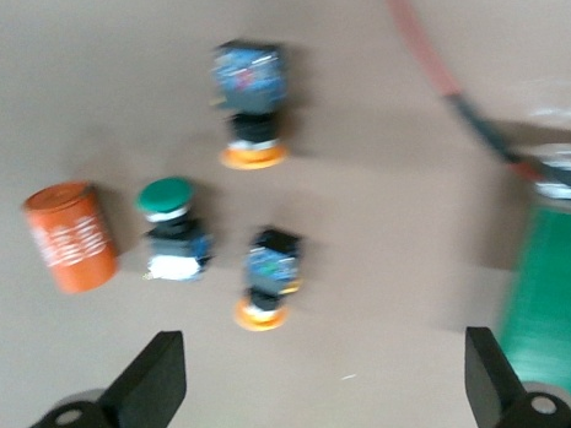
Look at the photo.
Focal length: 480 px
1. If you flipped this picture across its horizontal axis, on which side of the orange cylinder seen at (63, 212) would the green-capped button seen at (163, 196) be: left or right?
right
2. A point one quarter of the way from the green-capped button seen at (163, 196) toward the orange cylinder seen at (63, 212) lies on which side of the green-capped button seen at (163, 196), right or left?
left
